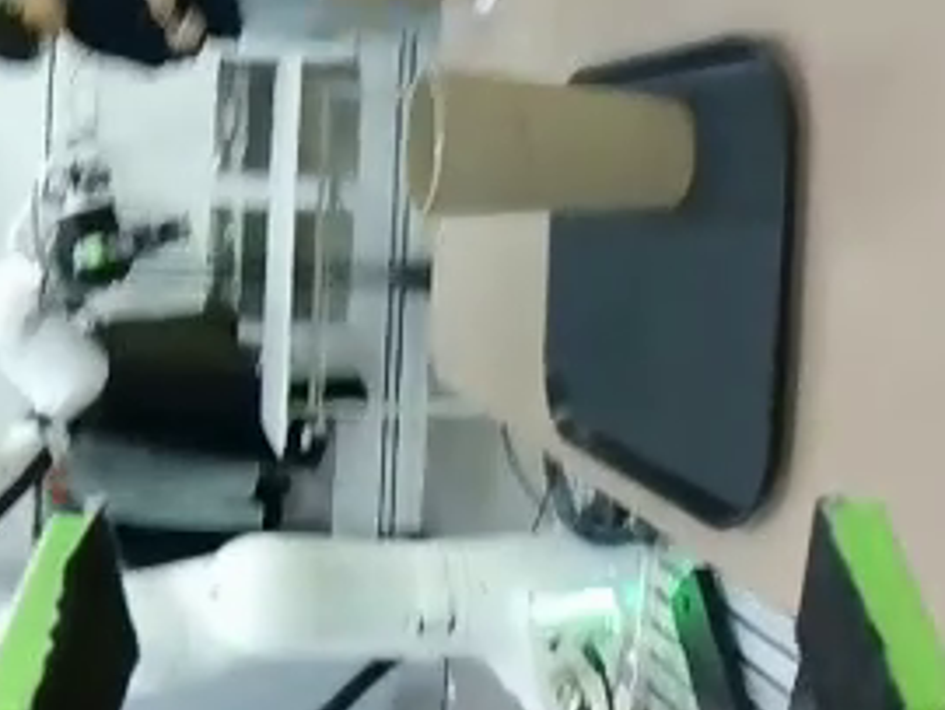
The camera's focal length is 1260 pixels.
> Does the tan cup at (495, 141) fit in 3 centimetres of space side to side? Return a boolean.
False
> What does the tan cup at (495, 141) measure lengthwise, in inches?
6.7 inches.
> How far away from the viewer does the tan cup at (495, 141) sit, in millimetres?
677 millimetres.
